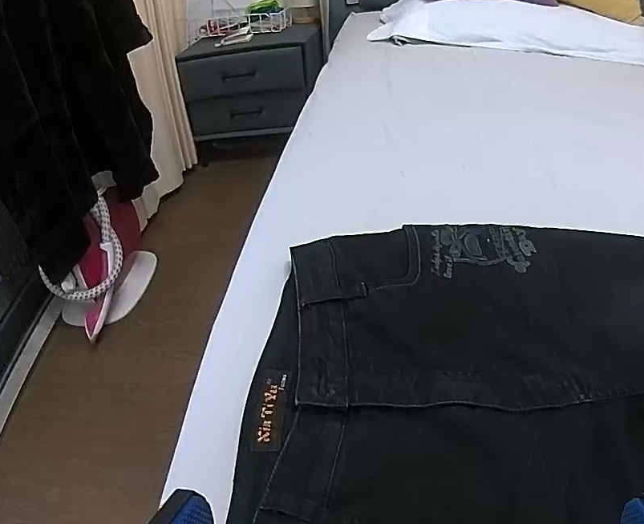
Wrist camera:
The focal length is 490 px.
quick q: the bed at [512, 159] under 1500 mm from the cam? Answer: Yes.
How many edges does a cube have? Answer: Twelve edges
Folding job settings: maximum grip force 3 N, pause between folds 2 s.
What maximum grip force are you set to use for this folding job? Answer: The maximum grip force is set to 3 N.
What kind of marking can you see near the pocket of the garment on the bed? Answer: There is a grey decorative design with swirling shapes and lettering near the pocket.
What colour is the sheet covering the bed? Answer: The sheet is white.
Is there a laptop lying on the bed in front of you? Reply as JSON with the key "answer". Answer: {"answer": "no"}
